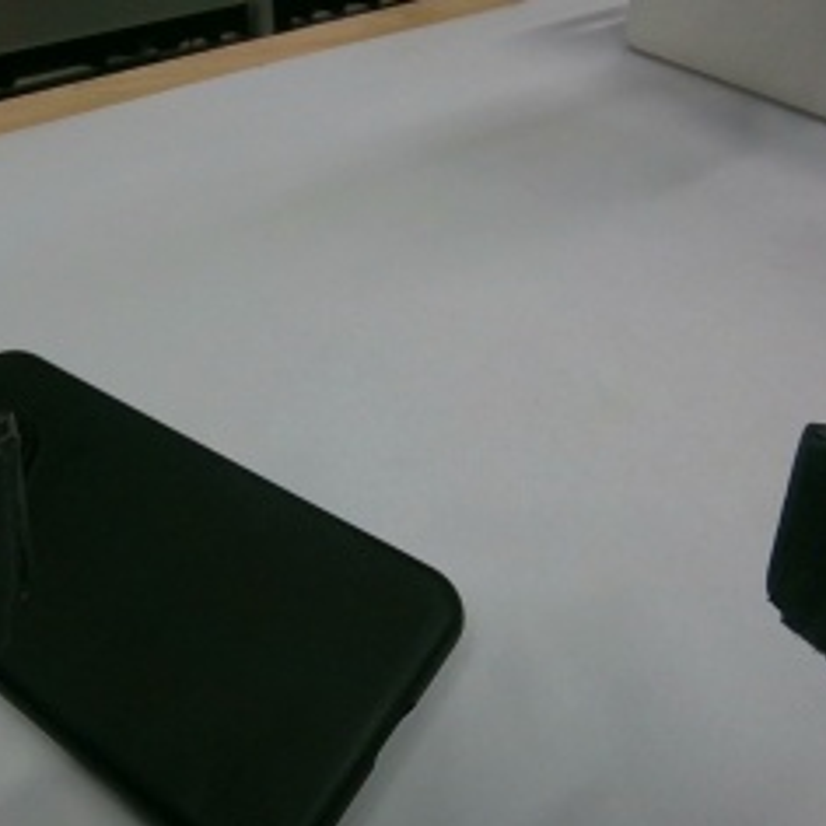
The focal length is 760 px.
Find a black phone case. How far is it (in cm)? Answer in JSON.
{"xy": [222, 656], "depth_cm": 15.8}
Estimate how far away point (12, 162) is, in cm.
34.2
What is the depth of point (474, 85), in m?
0.404
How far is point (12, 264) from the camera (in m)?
0.282
